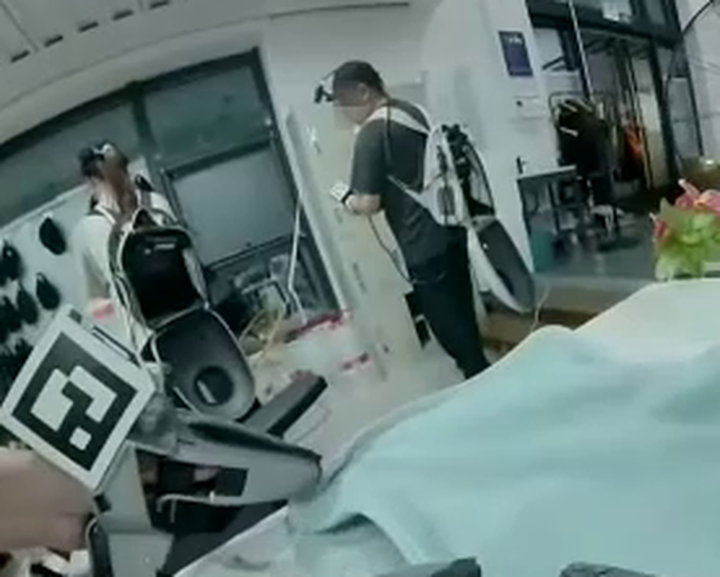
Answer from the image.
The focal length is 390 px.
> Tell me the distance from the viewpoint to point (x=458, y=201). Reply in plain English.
It's roughly 1.58 meters from the lens.
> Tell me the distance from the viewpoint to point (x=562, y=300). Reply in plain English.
It's roughly 2.23 meters from the lens.
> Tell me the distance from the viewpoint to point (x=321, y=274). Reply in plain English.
It's roughly 3.24 meters from the lens.
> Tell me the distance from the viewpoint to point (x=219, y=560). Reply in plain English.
It's roughly 0.27 meters from the lens.
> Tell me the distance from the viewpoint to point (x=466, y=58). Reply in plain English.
It's roughly 3.18 meters from the lens.
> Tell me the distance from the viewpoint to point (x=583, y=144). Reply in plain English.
It's roughly 3.25 meters from the lens.
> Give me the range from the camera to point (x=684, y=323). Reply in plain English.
About 0.30 meters.
